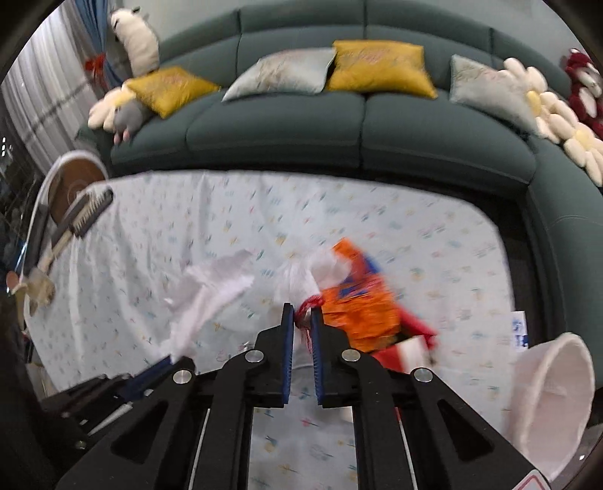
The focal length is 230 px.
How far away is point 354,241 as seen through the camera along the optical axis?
1.055 ft

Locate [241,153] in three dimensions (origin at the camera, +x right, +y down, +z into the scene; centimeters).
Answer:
(-23.2, -37.6, 80.6)

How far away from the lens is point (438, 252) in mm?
294

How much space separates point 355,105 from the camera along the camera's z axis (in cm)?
68.9

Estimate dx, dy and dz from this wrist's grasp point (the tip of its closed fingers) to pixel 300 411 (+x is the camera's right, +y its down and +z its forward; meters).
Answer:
(-0.004, 0.134, 0.081)

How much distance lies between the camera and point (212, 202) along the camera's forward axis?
0.402 meters

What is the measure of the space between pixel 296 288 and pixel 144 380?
0.408ft

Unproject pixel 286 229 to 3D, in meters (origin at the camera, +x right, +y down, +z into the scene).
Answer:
(-0.025, -0.036, 0.348)

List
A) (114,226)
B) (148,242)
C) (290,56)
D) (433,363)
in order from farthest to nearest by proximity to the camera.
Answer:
(290,56)
(114,226)
(148,242)
(433,363)

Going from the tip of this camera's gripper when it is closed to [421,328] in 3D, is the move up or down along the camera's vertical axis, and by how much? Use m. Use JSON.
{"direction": "down", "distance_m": 0.040}

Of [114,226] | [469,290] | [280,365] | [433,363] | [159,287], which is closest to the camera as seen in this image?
[280,365]

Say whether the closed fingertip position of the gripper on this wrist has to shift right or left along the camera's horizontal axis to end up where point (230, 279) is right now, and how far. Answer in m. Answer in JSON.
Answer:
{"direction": "left", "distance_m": 0.056}

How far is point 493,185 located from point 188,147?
1.229 metres

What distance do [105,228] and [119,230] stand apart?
7.6 centimetres

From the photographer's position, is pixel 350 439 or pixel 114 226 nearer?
pixel 350 439

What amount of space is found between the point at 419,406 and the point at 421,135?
0.775 m

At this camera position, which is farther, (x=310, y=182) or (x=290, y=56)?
(x=290, y=56)

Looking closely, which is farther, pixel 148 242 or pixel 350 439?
pixel 148 242

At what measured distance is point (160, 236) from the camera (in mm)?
375

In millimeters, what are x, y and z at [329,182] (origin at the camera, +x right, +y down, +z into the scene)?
(45, -124, 394)

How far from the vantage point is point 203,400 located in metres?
0.063

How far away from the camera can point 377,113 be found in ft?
2.141

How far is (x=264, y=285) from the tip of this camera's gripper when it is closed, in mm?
179

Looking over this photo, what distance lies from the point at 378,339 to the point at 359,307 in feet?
0.121

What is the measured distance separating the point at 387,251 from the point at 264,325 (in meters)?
0.189

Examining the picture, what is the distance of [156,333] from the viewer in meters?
0.273

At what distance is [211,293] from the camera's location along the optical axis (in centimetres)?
16.3
